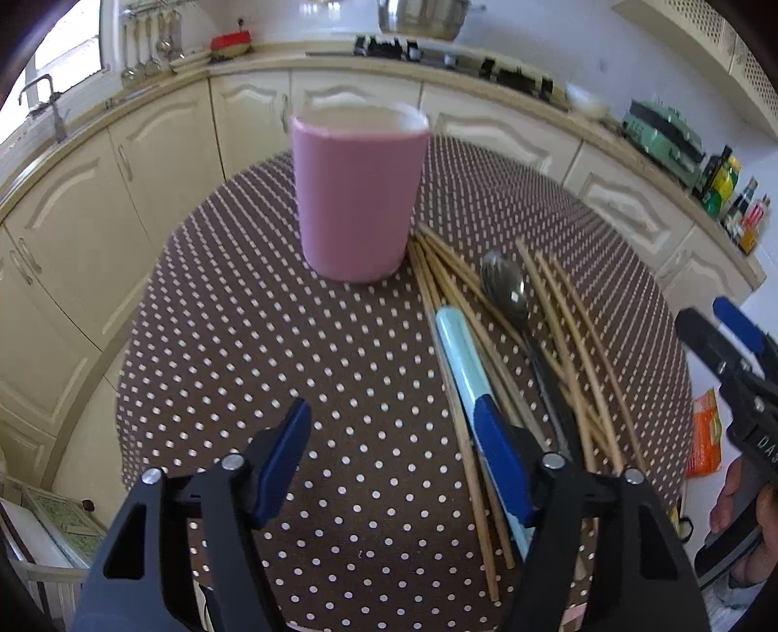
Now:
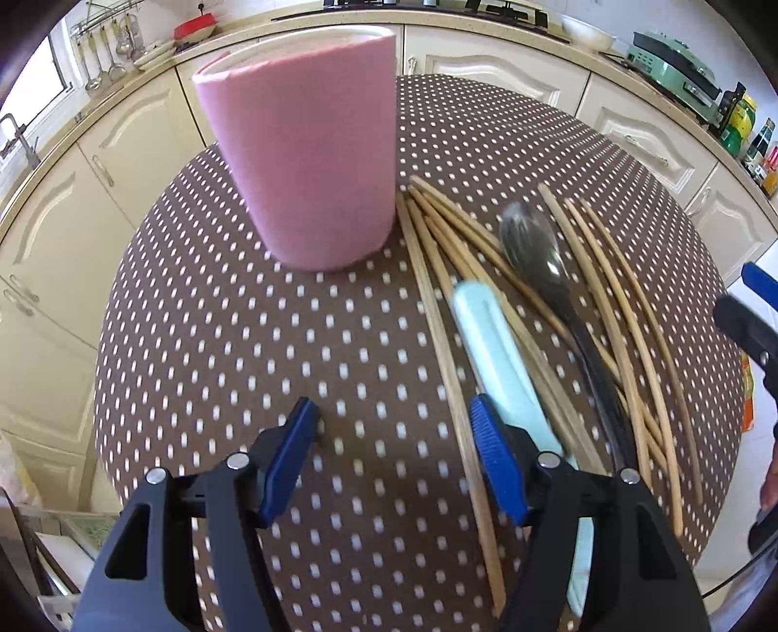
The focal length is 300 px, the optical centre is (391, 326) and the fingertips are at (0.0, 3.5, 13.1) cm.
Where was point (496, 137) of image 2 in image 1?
[487, 196]
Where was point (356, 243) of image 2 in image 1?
[378, 266]
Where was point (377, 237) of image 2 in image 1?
[392, 264]
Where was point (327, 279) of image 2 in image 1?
[353, 288]
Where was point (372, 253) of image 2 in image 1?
[387, 276]
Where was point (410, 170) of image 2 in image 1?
[418, 218]
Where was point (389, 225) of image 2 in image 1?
[401, 257]
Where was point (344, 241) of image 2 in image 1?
[369, 264]
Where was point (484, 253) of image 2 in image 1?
[467, 285]
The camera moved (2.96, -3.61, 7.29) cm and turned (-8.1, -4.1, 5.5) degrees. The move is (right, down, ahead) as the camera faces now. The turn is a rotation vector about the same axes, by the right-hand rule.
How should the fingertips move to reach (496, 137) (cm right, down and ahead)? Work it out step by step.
Same point in image 1: (487, 196)
Lens distortion: too large to triangulate
Depth ≈ 22.4 cm
Right of the camera ≈ 9.7 cm
Down from the camera ≈ -17.4 cm
Offset = (right, down, depth) − fingertips = (9.7, -17.4, 22.4) − (0.0, 3.5, 13.1) = (9.7, -20.9, 9.3) cm
Is that point where the fingertips would close? no
